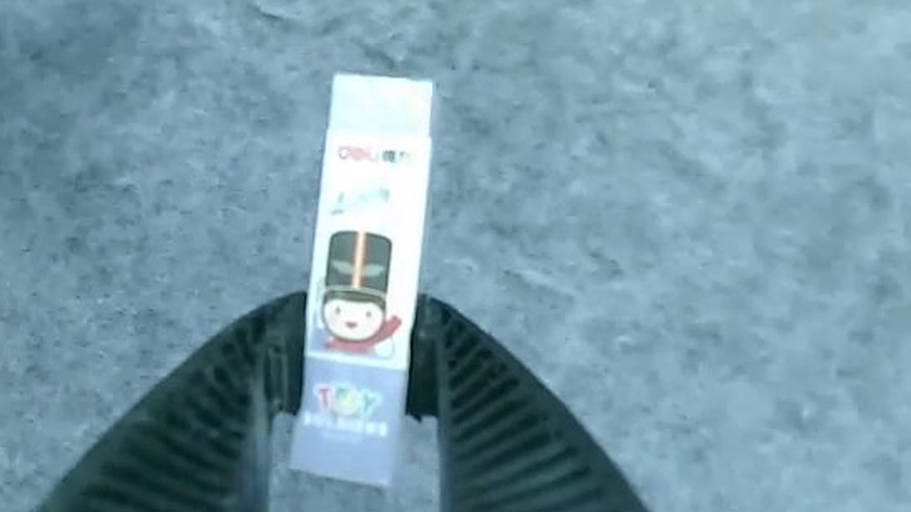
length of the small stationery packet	6.4 cm
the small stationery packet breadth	1.7 cm
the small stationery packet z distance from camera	12.0 cm
